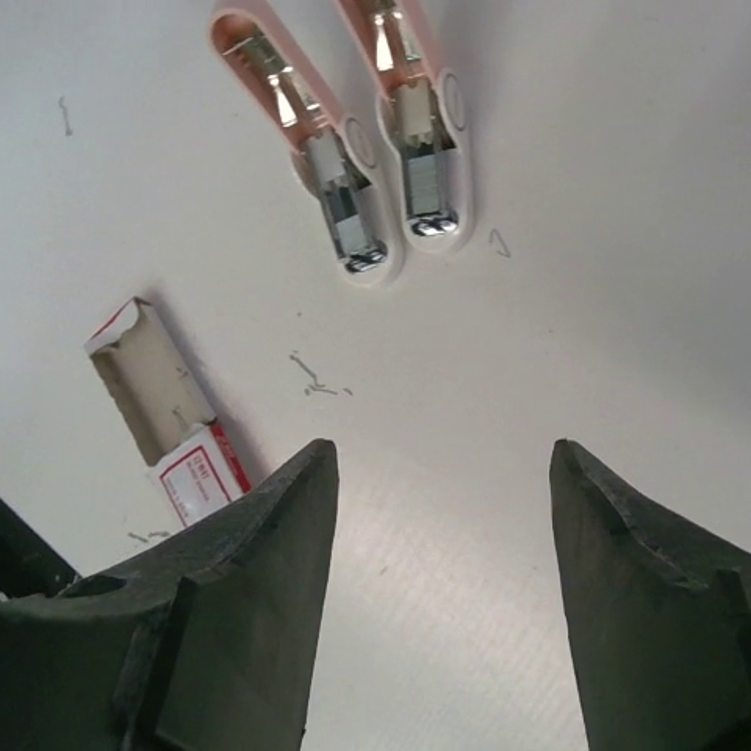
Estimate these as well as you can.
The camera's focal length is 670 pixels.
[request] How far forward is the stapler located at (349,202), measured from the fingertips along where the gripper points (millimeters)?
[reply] It's 135 millimeters.
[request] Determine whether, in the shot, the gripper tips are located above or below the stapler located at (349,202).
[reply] The gripper tips appear below the stapler located at (349,202) in the shot.
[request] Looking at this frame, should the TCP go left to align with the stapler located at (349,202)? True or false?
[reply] true
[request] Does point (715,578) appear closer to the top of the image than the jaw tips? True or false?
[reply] False.
